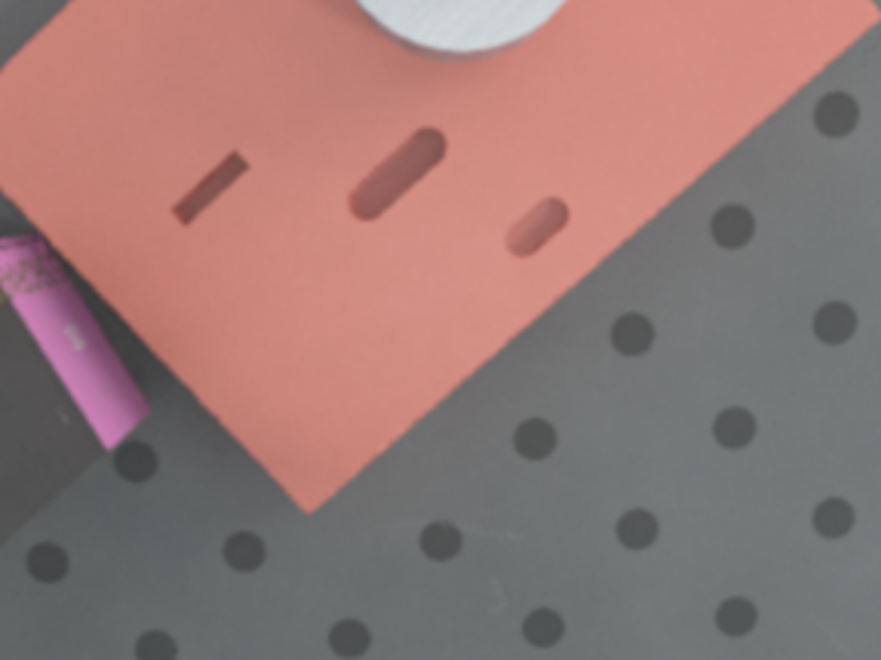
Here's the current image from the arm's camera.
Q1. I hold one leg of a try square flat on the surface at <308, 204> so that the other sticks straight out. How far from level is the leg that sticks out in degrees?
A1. Approximately 90°

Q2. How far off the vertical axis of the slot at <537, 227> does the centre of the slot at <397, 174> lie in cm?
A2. Approximately 2.8 cm

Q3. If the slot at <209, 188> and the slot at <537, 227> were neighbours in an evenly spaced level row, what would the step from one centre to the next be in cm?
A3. Approximately 6.1 cm

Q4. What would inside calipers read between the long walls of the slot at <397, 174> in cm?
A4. Approximately 0.7 cm

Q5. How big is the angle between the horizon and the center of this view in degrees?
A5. Approximately 82°

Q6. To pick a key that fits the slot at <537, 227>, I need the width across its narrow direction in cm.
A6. Approximately 0.7 cm

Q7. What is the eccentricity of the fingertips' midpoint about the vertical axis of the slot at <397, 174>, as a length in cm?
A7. Approximately 8.8 cm

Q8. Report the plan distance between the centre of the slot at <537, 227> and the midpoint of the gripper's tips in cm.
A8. Approximately 8.1 cm

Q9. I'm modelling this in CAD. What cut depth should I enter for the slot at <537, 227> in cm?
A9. Approximately 0.6 cm

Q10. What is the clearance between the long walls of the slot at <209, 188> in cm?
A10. Approximately 0.4 cm

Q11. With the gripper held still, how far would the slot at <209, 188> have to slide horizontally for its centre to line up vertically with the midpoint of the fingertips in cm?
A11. Approximately 9.4 cm

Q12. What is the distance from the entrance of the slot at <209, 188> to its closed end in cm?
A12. Approximately 0.8 cm

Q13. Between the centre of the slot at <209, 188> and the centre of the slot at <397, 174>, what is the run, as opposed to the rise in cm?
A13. Approximately 3.5 cm

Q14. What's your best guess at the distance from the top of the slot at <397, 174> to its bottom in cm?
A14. Approximately 1.0 cm

